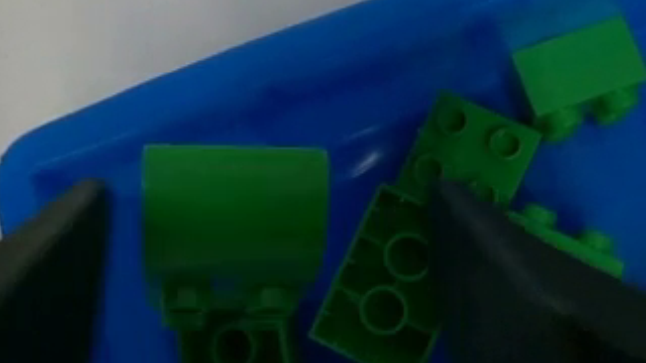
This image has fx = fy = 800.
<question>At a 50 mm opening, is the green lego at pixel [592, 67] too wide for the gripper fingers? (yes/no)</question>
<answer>No</answer>
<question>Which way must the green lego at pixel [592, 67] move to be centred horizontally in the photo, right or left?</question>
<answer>Left</answer>
